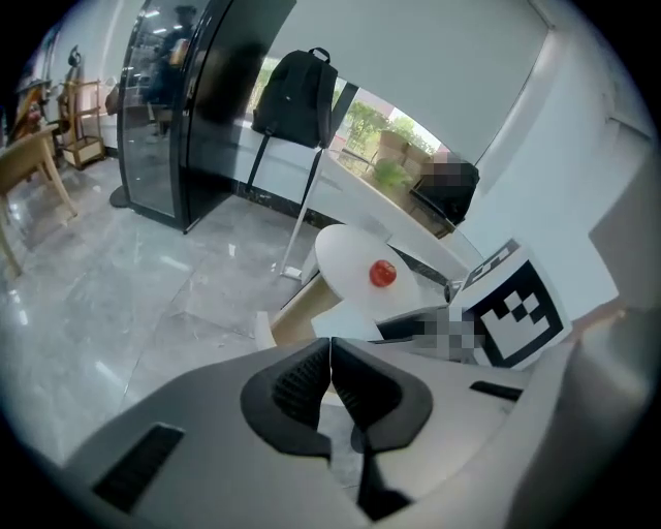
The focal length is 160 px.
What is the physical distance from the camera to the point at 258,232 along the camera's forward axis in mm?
722

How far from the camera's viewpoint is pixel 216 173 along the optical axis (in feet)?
1.90

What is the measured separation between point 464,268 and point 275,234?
2.529 feet

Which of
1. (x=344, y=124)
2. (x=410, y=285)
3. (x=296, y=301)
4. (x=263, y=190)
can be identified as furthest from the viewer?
(x=263, y=190)

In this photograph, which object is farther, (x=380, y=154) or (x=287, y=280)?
(x=380, y=154)

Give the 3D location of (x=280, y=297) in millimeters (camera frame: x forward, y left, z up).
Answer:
(546, 189, -131)

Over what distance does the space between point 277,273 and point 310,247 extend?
256mm

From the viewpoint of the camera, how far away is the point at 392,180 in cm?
35.7

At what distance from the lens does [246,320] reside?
1.434 ft

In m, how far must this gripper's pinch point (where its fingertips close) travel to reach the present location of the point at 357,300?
0.32

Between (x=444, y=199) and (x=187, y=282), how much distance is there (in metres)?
1.21

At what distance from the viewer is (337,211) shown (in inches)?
35.22

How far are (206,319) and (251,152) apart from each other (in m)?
0.81

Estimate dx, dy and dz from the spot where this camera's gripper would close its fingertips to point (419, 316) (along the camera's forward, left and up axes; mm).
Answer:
(59, -97, -14)

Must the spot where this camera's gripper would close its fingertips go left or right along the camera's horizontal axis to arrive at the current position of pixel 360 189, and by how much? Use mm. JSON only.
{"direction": "right", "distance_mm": 30}

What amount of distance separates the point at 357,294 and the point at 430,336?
311 millimetres

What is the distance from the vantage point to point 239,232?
66.4 cm

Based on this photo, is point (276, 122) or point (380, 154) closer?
point (276, 122)

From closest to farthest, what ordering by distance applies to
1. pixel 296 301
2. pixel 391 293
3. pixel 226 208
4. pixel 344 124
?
1. pixel 296 301
2. pixel 391 293
3. pixel 344 124
4. pixel 226 208

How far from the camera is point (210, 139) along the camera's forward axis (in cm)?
42.0

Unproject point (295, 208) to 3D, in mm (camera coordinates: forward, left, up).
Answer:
(888, 215, 314)

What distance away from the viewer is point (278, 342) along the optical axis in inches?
12.86

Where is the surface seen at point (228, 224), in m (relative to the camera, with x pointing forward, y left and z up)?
(0.672, 0.503, 0.177)

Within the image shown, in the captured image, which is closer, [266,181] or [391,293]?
[391,293]

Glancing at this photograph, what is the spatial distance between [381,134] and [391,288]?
789 millimetres

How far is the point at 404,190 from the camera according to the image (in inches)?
18.43

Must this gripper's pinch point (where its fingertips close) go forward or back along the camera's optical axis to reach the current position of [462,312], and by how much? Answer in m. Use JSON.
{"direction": "back", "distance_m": 0.032}
